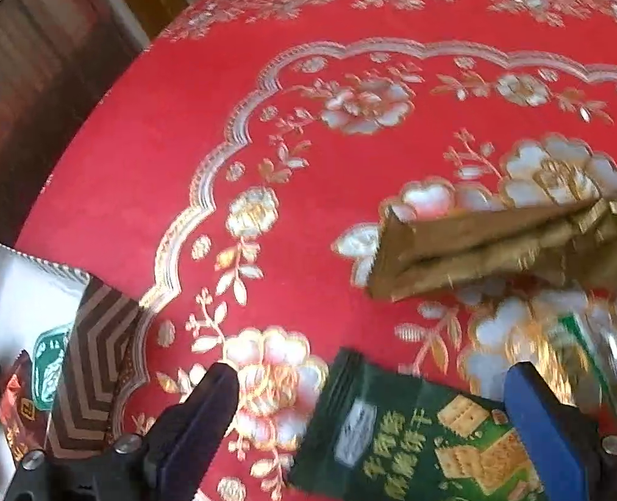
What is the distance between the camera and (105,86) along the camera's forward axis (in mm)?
527

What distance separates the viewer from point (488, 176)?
14.7 centimetres

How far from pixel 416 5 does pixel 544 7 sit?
0.329 ft

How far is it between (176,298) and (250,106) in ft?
0.41

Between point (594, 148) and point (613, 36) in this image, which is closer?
point (594, 148)

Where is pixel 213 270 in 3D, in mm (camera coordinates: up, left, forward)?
(-9, 45, 171)

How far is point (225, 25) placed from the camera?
1.016ft

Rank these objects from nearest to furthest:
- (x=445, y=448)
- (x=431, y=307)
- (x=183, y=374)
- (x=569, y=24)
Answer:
1. (x=445, y=448)
2. (x=431, y=307)
3. (x=183, y=374)
4. (x=569, y=24)

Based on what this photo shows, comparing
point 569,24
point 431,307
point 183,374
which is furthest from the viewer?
point 569,24

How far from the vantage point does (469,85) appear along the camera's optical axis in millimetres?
175

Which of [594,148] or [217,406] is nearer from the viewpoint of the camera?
[217,406]

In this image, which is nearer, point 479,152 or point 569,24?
point 479,152

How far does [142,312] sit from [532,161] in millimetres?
200

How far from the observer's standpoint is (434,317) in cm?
12.8

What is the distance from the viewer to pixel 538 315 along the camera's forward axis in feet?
0.38

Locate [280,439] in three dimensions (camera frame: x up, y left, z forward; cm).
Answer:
(-6.9, 1.3, 12.6)

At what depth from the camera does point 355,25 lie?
0.24m

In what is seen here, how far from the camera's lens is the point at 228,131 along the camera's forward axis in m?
0.22

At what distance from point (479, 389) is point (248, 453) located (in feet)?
0.29

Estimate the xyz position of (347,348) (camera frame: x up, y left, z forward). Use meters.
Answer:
(-0.034, -0.013, 0.125)

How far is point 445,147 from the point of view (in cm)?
16.0

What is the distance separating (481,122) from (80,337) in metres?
0.21
